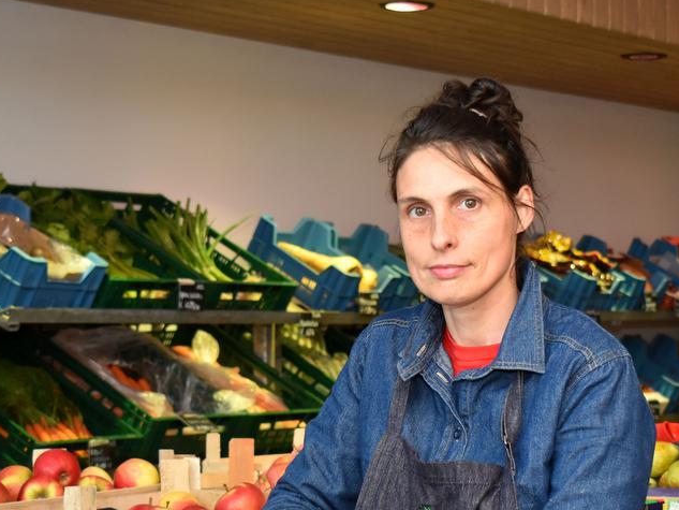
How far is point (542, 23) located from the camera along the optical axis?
205 inches

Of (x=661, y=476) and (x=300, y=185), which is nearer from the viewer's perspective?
(x=661, y=476)

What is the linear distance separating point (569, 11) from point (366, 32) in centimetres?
76

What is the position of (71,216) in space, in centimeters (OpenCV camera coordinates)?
(-82, -12, 489)

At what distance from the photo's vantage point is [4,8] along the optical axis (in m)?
4.96

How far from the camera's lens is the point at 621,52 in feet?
19.3

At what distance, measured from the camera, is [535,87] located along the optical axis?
6.95 meters

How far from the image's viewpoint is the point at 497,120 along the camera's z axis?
6.91 feet

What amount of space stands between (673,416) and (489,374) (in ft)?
15.8

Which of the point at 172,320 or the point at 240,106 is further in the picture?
the point at 240,106

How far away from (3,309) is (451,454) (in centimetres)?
242

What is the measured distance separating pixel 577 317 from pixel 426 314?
223mm

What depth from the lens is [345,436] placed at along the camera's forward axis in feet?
7.49

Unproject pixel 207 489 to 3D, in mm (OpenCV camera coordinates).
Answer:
(-295, 522, 3523)

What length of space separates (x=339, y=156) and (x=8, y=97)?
1.55 meters

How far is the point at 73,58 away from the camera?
5.17m

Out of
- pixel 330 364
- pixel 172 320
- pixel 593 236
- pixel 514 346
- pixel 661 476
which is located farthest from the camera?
pixel 593 236

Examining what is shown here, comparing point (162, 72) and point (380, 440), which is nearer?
point (380, 440)

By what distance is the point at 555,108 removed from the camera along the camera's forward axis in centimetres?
711

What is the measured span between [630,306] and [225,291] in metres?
2.35

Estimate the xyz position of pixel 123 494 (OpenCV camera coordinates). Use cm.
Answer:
(-47, 52, 346)

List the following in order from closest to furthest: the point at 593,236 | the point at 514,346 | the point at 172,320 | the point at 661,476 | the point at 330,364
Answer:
the point at 514,346
the point at 661,476
the point at 172,320
the point at 330,364
the point at 593,236

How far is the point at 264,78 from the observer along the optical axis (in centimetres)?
580
